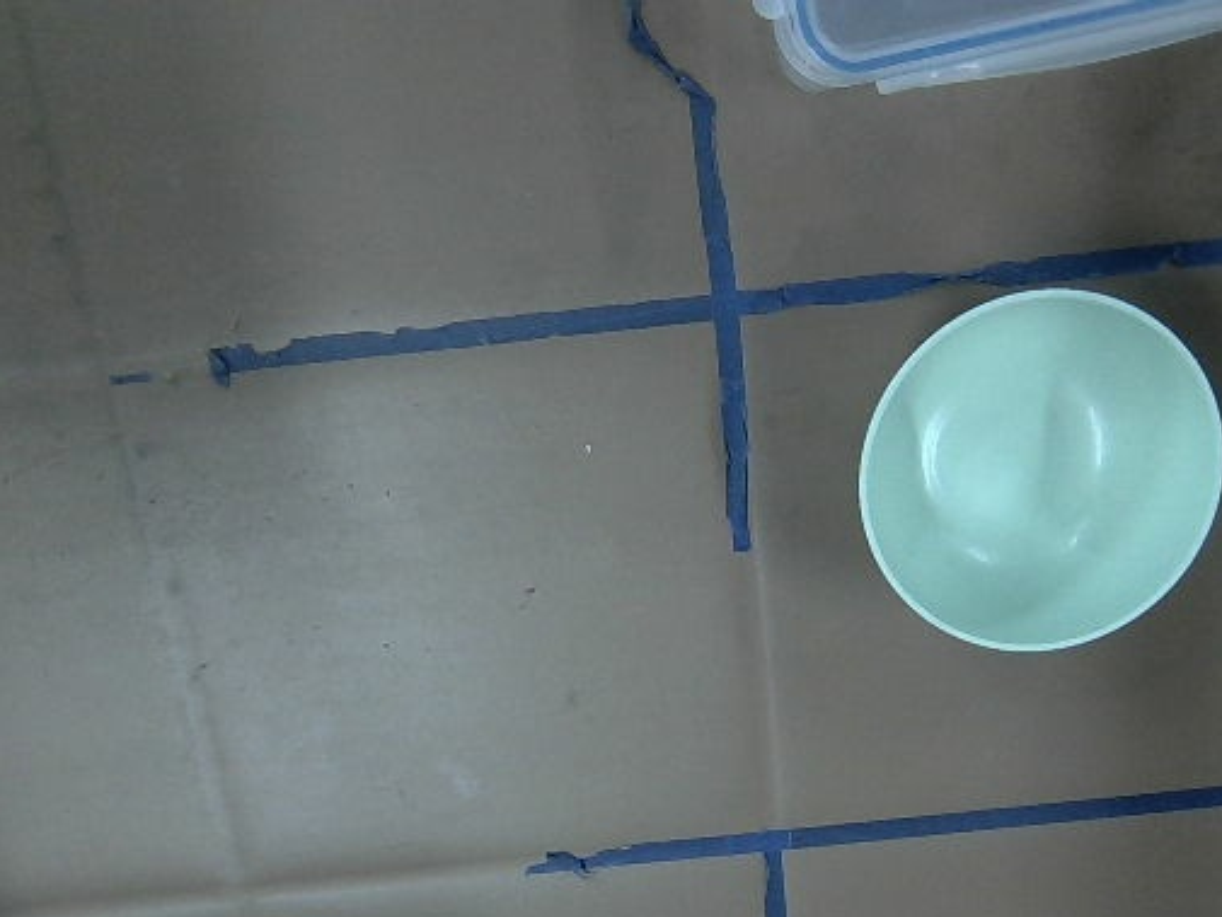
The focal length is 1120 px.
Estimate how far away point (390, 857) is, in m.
0.509
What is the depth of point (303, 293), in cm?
44.1
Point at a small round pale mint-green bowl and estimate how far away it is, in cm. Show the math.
Position in the image: (1041, 453)
Endpoints: (1041, 291), (1041, 649)
Apparent span = 649 − 291 = 358 px
Actual span ≈ 13.4 cm
Distance from the camera = focal length × actual span ÷ apparent span = 1120 × 13.4 ÷ 358 = 41.9 cm
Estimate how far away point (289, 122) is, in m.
0.424
